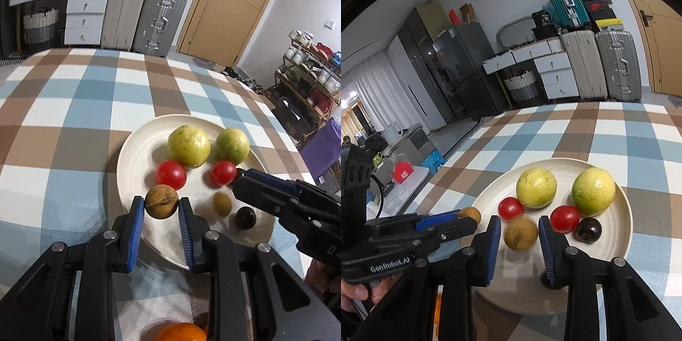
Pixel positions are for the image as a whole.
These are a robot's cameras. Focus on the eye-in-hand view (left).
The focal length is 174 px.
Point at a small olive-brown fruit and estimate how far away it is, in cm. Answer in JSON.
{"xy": [222, 204], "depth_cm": 18.5}
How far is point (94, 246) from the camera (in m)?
0.070
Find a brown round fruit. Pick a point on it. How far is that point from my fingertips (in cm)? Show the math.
Where the fingertips would meet: at (160, 201), depth ≈ 13.1 cm
Brown round fruit: at (161, 197), depth ≈ 11.8 cm
Ahead = object depth - fingertip depth = 11.8 - 13.1 = -1.3 cm
Right of the fingertips ≈ 0.1 cm
Down from the fingertips ≈ -0.7 cm
Distance = √(ahead² + right² + down²) = √((-1.3)² + 0.1² + (-0.7)²) = 1.5 cm
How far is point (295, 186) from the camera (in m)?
0.126
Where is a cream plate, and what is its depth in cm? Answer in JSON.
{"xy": [131, 160], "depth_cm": 17.8}
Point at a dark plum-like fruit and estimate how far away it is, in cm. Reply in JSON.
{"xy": [245, 218], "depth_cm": 16.4}
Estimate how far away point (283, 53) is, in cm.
136.1
